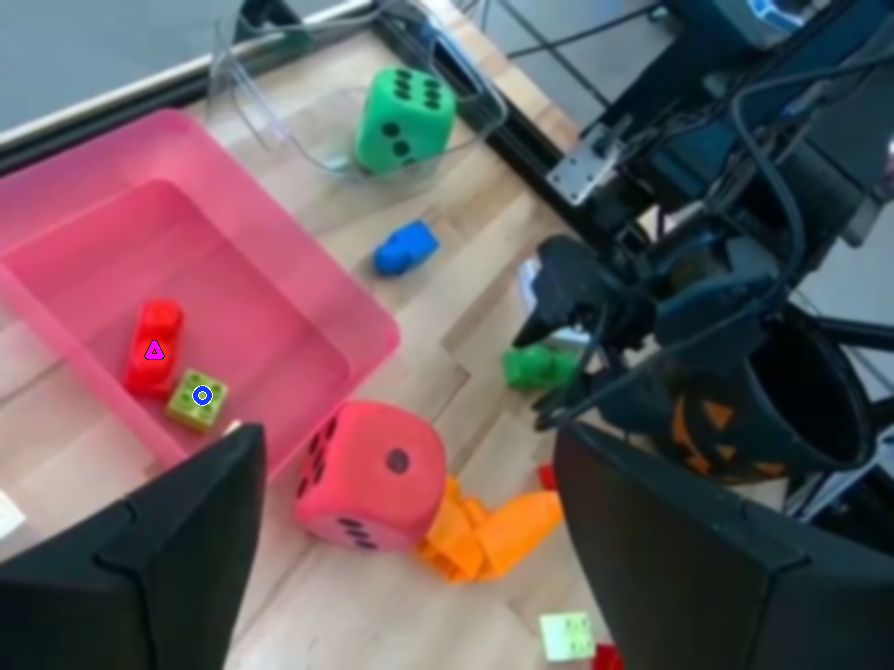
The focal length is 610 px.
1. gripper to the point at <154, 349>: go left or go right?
left
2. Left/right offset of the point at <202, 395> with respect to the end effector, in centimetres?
left by 12.0 centimeters
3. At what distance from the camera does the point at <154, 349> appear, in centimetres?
around 40.1 centimeters
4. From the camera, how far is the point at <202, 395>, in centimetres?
around 41.5 centimeters
